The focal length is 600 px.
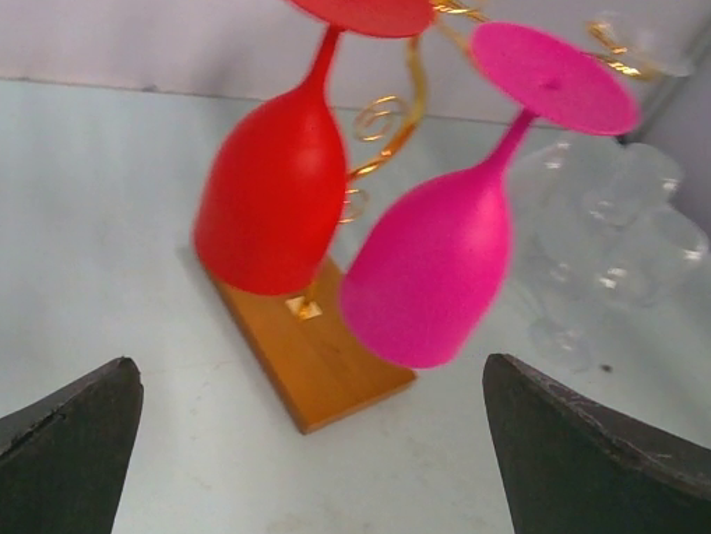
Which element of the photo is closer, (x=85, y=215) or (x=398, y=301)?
(x=398, y=301)

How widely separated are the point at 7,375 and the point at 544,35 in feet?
1.391

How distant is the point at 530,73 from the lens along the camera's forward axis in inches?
9.92

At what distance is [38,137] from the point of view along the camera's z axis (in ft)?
2.016

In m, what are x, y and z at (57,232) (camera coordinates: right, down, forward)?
(-0.276, -0.032, 0.539)

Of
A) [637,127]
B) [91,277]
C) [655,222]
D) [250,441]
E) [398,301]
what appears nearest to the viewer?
[398,301]

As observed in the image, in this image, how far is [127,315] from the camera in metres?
0.504

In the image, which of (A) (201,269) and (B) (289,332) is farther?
(A) (201,269)

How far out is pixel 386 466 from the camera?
490 mm

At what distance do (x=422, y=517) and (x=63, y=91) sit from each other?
593 mm

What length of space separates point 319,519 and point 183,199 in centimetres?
35.0

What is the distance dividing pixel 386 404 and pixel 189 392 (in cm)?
17.2

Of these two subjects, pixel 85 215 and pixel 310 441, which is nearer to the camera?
pixel 310 441

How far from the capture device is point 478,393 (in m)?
0.574

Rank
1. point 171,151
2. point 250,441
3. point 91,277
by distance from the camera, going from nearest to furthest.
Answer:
point 250,441 < point 91,277 < point 171,151

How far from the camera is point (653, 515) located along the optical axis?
75 mm

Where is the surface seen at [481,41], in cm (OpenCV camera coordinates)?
(5.1, -9.2, 25.3)

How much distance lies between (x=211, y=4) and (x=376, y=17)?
1.750 ft

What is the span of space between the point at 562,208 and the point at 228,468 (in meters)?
0.595

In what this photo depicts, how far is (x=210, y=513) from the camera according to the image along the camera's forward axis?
16.44 inches

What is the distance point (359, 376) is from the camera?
20.36 inches

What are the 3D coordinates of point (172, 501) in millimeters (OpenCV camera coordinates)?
(-132, 168, 415)

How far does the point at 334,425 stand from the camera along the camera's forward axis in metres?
0.499
